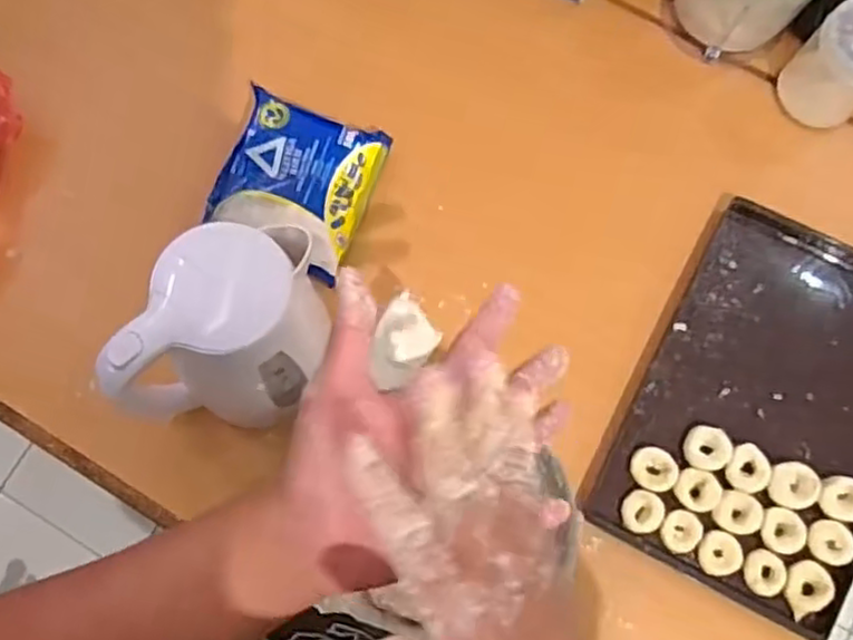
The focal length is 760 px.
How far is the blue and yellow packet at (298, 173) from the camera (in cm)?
75.5
